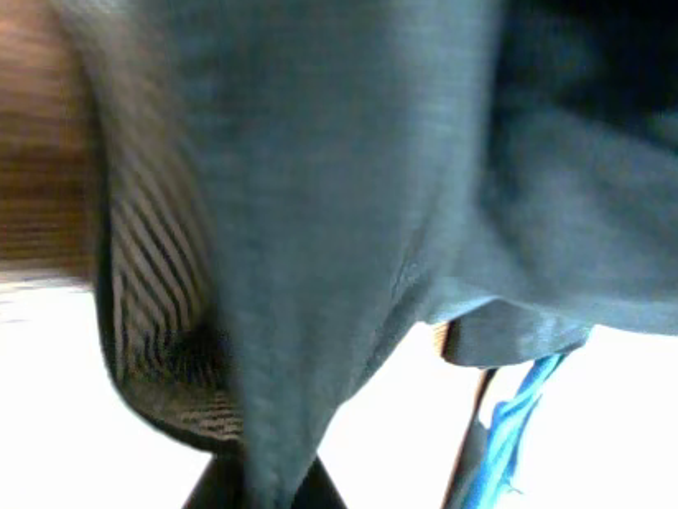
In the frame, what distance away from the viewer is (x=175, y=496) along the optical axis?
0.144m

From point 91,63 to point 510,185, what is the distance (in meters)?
0.128

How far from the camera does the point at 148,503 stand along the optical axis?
13.6 centimetres

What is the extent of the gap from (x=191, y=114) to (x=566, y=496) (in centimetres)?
55.1

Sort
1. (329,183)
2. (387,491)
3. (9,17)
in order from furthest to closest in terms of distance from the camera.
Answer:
(387,491) > (329,183) > (9,17)

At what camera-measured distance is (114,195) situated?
0.096 m

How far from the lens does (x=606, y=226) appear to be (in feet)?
0.539

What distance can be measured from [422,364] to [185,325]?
0.642 feet

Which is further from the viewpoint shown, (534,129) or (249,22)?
(534,129)

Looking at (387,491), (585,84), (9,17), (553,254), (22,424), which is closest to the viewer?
(9,17)

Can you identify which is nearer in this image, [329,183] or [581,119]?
[329,183]

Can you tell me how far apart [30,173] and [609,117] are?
14.3 cm

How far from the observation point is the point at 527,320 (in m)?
0.290

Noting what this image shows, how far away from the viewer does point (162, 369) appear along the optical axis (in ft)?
0.361

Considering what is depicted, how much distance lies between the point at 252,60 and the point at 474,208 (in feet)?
0.321

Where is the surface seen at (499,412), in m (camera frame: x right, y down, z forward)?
(0.131, 0.132, 0.462)

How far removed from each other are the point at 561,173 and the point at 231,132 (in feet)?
0.338

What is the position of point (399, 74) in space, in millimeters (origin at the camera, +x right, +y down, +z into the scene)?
(14, -44, 134)

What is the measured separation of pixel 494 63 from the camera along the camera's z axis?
16.3 centimetres

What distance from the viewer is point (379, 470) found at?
0.287 metres

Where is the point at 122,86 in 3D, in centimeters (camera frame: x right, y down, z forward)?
(-3.9, -3.0, 9.1)

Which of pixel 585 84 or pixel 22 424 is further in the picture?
pixel 585 84

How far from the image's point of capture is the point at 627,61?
14.8 cm
